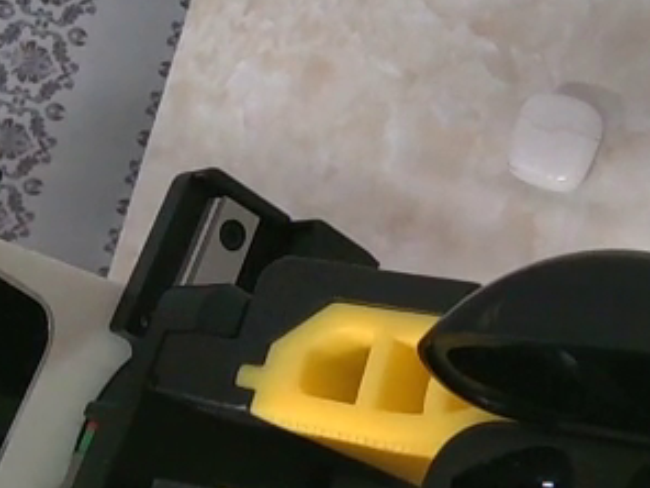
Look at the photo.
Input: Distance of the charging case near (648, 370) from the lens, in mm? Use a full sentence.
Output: From the lens, the charging case near (648, 370) is about 87 millimeters away.
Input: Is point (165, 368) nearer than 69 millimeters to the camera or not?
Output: no
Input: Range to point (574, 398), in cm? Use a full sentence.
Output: The range from the camera to point (574, 398) is 9.9 centimeters.
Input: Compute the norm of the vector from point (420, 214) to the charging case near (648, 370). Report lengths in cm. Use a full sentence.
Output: In the real scene, point (420, 214) and the charging case near (648, 370) are separated by 39.1 centimeters, point to point.
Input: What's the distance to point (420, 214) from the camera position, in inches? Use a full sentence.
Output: Looking through the camera, point (420, 214) is about 18.8 inches away.
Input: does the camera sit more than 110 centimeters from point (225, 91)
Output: no
